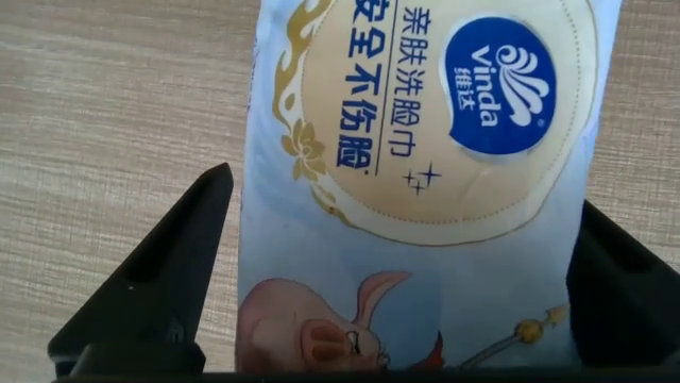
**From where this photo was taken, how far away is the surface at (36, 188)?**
~0.190 m

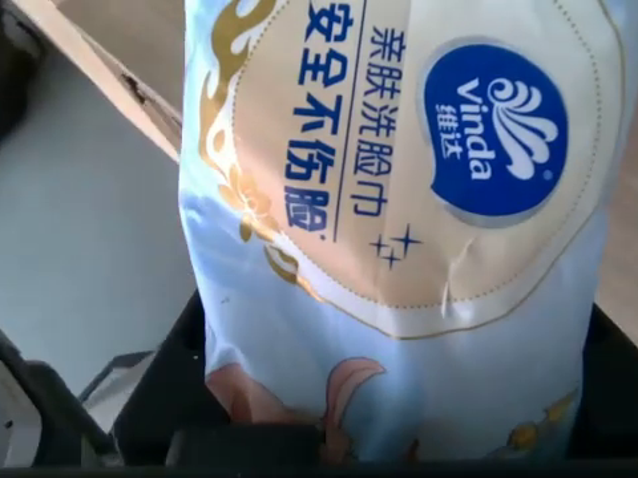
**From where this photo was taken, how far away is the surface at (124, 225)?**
~1.288 m

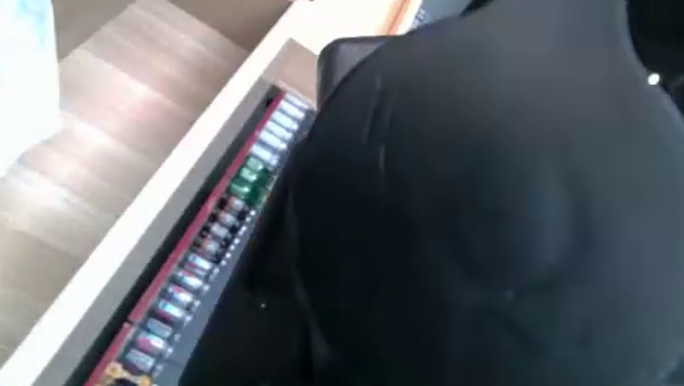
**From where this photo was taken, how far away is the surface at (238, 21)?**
~0.813 m

